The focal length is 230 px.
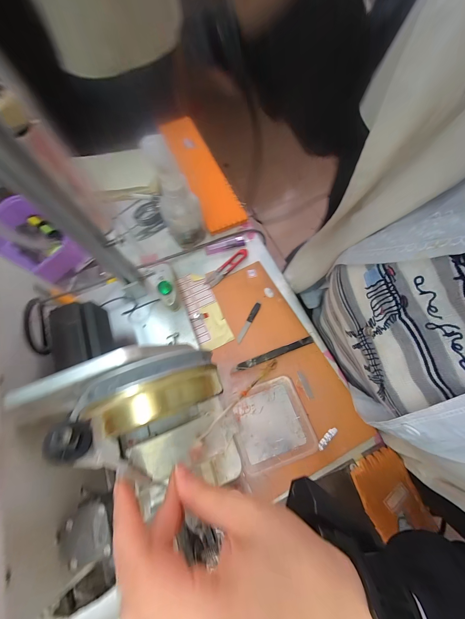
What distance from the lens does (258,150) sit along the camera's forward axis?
36.3cm

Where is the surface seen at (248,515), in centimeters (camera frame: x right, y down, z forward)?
(1.0, 12.5, 13.8)

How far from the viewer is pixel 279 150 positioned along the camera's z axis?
38.2 centimetres

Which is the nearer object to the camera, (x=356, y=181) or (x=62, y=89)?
(x=356, y=181)

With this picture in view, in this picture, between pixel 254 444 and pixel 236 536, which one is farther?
pixel 254 444

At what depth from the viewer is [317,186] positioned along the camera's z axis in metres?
0.50

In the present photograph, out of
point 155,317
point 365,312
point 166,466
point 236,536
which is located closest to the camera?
point 236,536

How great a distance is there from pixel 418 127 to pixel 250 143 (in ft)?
0.79

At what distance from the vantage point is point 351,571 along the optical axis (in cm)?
13.5

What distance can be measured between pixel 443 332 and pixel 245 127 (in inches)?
13.13

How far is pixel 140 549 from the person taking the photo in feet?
0.36

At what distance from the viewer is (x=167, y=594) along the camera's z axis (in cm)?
9.8

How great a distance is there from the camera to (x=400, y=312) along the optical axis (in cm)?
19.7

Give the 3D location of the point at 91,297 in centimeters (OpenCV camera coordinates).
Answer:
(-25.5, -2.2, 41.2)

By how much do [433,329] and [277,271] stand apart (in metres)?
0.26

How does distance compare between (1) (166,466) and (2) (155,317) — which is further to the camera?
(2) (155,317)

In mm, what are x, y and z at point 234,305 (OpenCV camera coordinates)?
(3, -8, 395)

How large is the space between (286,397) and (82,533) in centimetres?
26.6

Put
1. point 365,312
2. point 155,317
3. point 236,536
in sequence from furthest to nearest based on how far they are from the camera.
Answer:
1. point 155,317
2. point 365,312
3. point 236,536

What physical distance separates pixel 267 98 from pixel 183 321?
319 millimetres

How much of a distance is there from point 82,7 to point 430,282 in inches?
22.17

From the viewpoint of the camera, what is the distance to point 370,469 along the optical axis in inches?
11.67

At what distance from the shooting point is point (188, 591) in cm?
10.0
